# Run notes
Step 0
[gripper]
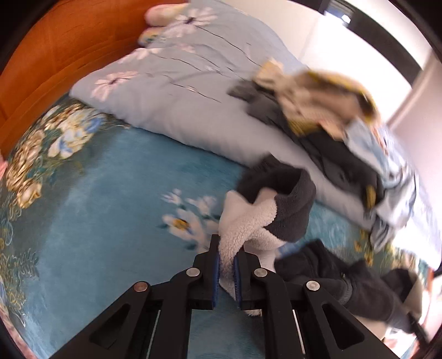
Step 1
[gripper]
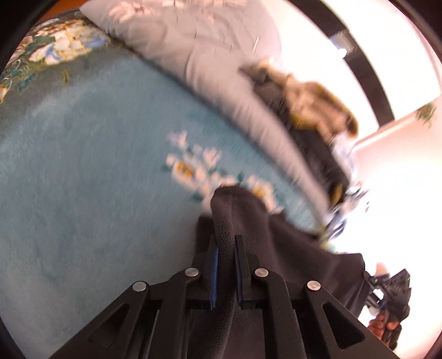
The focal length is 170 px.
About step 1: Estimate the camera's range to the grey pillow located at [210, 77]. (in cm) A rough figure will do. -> 27 cm
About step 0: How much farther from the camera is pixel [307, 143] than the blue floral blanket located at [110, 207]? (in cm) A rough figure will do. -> 6 cm
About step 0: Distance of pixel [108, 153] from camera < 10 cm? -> no
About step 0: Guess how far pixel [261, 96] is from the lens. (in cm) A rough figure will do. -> 33 cm
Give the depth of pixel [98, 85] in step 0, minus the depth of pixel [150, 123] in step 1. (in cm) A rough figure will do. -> 8 cm
